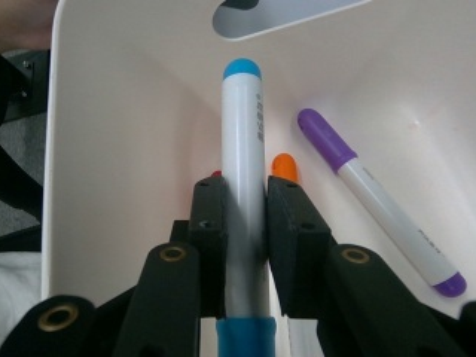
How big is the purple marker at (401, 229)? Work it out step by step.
Physical size ≈ 13.4 cm
Endpoints: (301, 114), (459, 295)
Size in pixels = √((459 - 301)² + (295 - 114)²) = 240 px
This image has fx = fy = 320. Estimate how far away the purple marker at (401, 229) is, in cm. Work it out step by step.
Depth = focal length · physical size / size in pixels = 320 · 13.4 / 240 = 17.9 cm
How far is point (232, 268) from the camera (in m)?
0.089
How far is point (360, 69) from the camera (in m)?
0.192
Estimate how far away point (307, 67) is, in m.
0.185
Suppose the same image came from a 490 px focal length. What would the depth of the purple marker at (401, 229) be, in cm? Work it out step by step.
Depth = focal length · physical size / size in pixels = 490 · 13.4 / 240 = 27.4 cm
